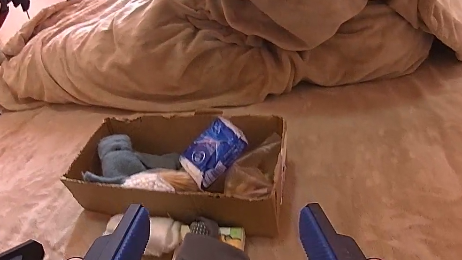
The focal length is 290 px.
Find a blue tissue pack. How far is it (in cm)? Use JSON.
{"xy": [215, 151], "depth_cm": 31.4}
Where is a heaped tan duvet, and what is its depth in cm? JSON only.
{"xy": [276, 12], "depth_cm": 37.8}
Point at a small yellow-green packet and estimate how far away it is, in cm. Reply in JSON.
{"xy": [234, 235], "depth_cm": 25.9}
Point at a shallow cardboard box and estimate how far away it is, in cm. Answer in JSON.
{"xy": [182, 205], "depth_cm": 26.8}
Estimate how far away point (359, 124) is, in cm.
38.9
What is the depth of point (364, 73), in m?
0.47
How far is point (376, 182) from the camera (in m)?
0.30
